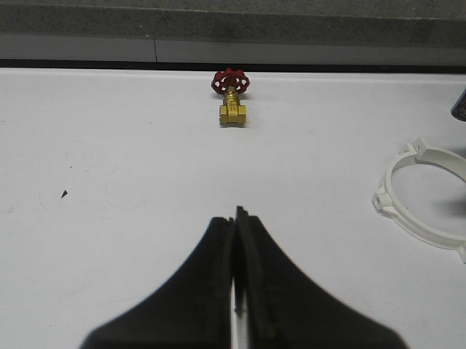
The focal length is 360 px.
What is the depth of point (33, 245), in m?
0.345
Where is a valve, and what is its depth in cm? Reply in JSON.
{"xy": [230, 83], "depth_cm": 48.8}
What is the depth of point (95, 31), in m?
0.489
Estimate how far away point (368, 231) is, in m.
0.378
